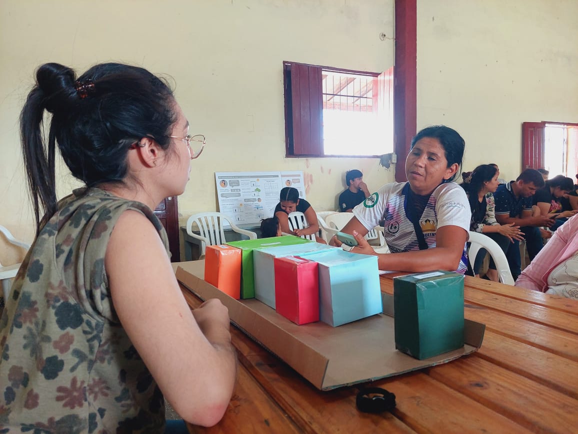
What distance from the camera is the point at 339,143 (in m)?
4.68

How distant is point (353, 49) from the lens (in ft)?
14.8

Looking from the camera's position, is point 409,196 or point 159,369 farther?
point 409,196

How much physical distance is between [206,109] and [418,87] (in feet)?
9.23

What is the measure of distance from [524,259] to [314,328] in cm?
411

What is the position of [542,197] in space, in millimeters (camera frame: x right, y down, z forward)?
(2667, -200, 3887)

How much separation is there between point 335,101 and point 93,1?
9.18 ft

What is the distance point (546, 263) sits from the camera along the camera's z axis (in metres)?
1.40

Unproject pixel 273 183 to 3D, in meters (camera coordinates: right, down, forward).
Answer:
(-0.17, -0.38, 4.16)

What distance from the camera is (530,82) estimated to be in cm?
572

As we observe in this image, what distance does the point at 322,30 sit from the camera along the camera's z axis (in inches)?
171

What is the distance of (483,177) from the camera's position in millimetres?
3262

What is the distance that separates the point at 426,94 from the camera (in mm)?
4922

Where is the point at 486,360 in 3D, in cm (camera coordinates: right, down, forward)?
(35, 25, 65)

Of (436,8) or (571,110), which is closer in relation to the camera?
(436,8)

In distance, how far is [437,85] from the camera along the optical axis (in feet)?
16.4

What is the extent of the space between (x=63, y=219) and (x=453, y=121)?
5456 mm

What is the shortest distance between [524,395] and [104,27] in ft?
13.5

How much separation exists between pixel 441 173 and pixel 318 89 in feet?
9.70

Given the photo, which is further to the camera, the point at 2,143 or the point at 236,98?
the point at 236,98

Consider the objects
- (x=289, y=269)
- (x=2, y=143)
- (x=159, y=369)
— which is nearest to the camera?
(x=159, y=369)

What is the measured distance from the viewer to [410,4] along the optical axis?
4.58 meters

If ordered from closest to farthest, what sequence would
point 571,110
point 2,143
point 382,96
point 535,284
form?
point 535,284 → point 2,143 → point 382,96 → point 571,110
